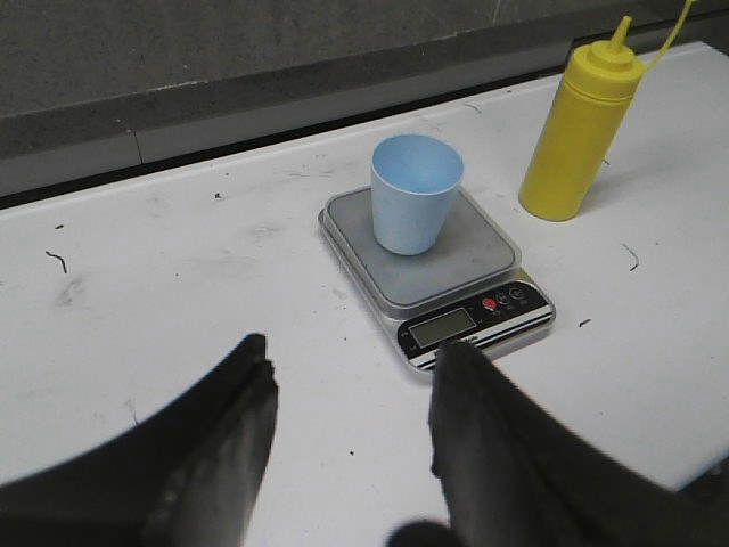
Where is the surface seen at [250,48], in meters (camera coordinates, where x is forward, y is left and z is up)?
(0.594, 0.122, 0.211)

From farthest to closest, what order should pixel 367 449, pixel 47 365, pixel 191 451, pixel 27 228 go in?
pixel 27 228 → pixel 47 365 → pixel 367 449 → pixel 191 451

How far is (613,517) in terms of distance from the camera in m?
0.063

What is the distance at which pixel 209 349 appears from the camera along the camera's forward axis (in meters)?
0.451

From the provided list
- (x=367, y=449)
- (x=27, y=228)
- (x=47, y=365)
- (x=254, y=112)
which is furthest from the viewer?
(x=254, y=112)

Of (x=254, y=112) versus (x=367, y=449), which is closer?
(x=367, y=449)

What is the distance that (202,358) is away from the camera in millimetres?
445

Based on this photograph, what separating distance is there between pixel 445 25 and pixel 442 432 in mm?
637

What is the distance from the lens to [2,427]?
15.52 inches

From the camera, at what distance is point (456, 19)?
0.680m

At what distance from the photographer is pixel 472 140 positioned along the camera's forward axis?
680 millimetres

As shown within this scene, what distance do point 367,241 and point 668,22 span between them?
674 millimetres

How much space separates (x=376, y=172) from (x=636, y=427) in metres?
0.279

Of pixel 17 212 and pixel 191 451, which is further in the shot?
pixel 17 212

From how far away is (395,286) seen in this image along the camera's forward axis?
0.463 m

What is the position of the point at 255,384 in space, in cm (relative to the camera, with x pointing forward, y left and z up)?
(10.0, 2.0, -2.4)

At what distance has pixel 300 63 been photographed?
58.4 centimetres

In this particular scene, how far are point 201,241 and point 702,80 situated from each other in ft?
2.479

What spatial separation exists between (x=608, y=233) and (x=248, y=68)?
1.333ft

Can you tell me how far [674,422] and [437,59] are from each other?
1.490 feet

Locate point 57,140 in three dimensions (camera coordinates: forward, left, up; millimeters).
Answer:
(518, 283, 99)

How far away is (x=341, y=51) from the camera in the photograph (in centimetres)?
60.7

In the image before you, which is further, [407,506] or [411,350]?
[411,350]
